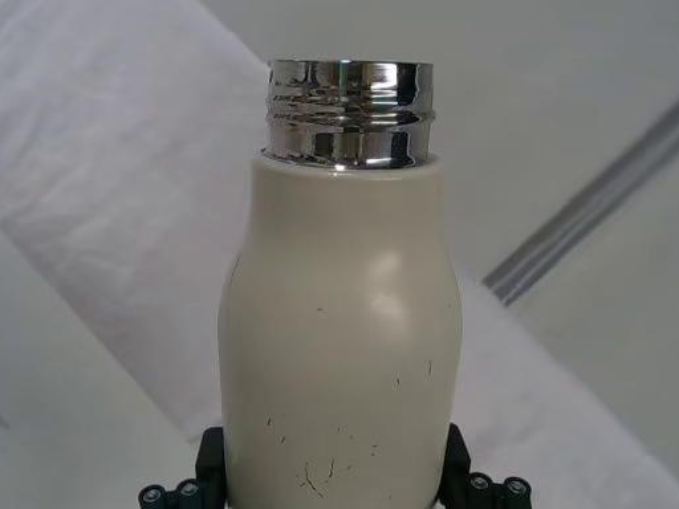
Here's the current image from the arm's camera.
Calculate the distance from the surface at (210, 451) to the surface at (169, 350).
0.436 metres.

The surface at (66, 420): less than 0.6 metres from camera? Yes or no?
Yes.

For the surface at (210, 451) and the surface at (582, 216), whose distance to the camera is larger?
The surface at (582, 216).

